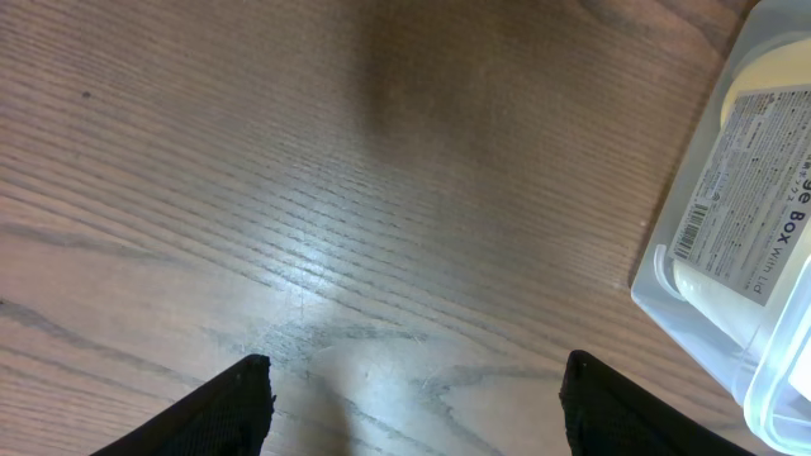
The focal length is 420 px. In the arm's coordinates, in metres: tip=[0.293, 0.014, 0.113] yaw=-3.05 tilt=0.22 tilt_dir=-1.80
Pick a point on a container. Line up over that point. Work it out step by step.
Container: at (755, 366)
Where the gripper would land: (391, 236)
Offset right in the image ≈ 0.128 m
Offset up in the image ≈ -0.026 m
Image right, in the arm's axes = (cos(yaw), sin(yaw)) = (cos(-3.05), sin(-3.05)) = (-0.996, -0.091)
Image up, in the arm's axes = (-sin(yaw), cos(yaw)) = (0.091, -0.996)
Move = offset right × image right + offset up × image up = 0.128 × (-0.996, -0.091) + (-0.026) × (0.091, -0.996) = (-0.130, 0.014) m
New position = tip + move = (0.293, 0.014) + (-0.130, 0.014) = (0.163, 0.028) m
Length of the move = √((-0.130)² + 0.014²) = 0.131 m
Lined up already (within 0.02 m)? 0.131 ≥ 0.02, so no
